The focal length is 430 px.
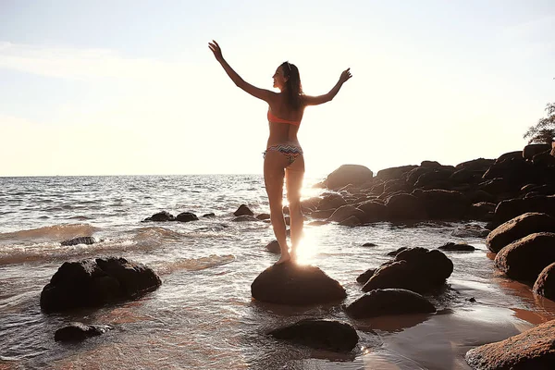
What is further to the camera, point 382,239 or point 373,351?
point 382,239

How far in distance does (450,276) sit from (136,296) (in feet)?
13.0

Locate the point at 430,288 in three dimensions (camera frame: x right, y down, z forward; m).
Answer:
(1.75, 1.18, 4.88)

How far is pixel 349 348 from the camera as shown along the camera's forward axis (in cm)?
302

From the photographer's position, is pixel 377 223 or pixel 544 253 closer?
pixel 544 253

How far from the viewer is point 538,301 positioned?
430 centimetres

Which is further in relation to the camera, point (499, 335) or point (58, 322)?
point (58, 322)

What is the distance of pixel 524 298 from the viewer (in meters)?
4.43

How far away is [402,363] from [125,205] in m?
21.8

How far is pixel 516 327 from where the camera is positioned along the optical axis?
3.45 m

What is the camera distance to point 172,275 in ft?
19.8

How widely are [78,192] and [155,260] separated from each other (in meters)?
32.2

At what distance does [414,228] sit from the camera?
39.5 feet

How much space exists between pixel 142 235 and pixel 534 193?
1327 cm

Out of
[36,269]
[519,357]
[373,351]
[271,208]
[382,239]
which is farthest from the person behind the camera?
[382,239]

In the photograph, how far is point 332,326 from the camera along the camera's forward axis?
3.21 m

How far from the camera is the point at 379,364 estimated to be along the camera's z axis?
8.97 ft

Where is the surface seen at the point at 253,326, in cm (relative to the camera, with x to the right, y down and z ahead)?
(-20, 122, 365)

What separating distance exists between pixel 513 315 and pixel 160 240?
25.9 ft

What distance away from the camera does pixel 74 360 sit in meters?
2.92

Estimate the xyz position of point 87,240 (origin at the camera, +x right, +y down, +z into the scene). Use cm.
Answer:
(-436, 128, 977)

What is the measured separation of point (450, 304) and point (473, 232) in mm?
6903

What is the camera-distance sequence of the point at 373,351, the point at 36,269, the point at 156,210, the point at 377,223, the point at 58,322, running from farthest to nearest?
1. the point at 156,210
2. the point at 377,223
3. the point at 36,269
4. the point at 58,322
5. the point at 373,351
